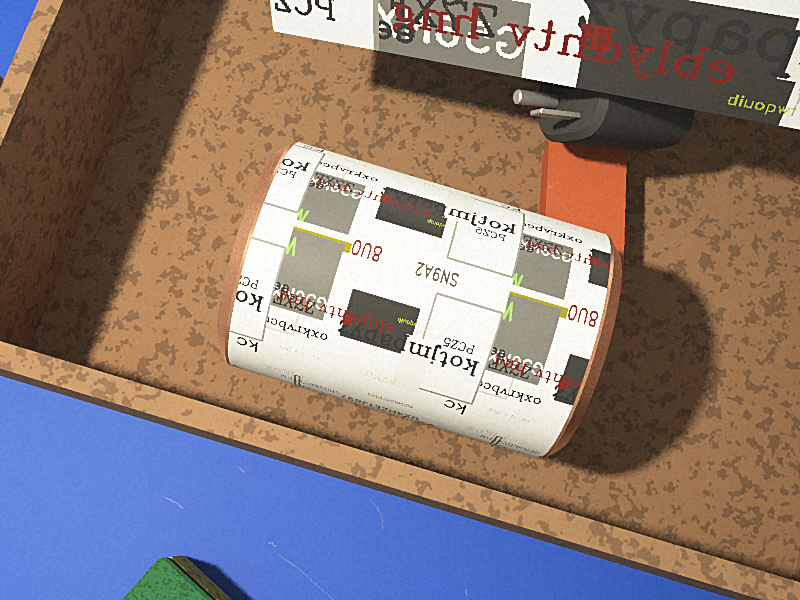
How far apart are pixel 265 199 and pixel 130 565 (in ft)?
0.489

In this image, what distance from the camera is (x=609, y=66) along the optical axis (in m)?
0.276

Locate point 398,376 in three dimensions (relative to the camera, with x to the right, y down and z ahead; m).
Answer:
(0.000, 0.022, 0.264)

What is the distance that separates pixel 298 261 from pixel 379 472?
0.063 meters

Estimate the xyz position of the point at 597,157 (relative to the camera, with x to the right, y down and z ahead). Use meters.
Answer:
(0.073, -0.052, 0.337)

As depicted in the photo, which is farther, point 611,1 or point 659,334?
point 659,334

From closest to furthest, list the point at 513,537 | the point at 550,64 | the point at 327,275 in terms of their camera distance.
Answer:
1. the point at 327,275
2. the point at 550,64
3. the point at 513,537

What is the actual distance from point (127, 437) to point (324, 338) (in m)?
0.113

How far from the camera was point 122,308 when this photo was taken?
1.123ft

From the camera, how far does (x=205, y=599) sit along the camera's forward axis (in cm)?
29.5

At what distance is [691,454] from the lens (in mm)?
329

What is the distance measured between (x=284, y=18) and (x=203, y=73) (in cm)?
7.8

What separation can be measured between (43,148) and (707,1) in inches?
8.39

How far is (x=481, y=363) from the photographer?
0.847 feet

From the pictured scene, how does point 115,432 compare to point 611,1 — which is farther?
point 115,432

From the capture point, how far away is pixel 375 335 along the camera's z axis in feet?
0.848

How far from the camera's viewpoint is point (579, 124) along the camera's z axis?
301mm

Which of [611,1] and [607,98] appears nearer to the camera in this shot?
[611,1]

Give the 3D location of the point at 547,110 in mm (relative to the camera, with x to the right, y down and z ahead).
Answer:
(47, -61, 293)

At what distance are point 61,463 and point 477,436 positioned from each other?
0.156 m

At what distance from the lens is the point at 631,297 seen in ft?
1.125

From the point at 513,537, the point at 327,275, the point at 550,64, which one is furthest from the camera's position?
the point at 513,537

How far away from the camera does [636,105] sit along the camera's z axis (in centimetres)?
29.7
